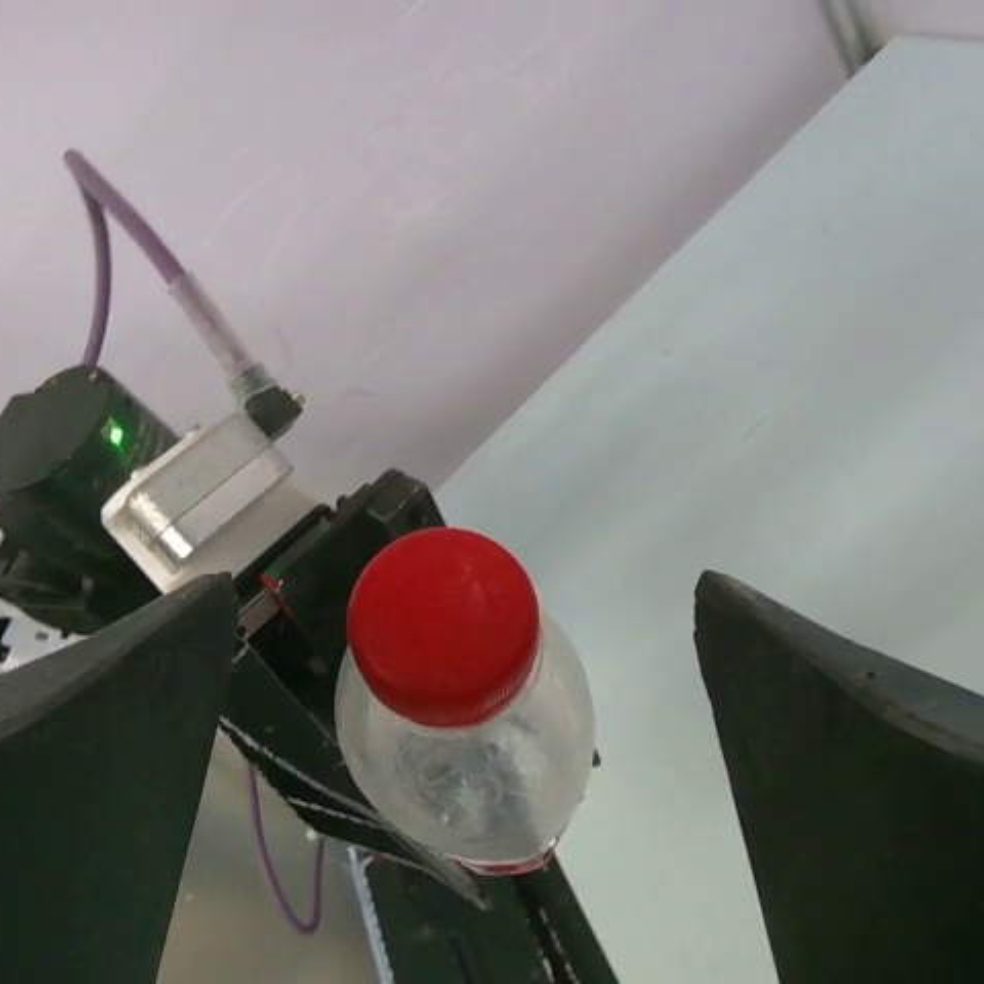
the bottle from gripper fingertips (mm)	29
the red cap sideways correction (mm; positive means left)	3
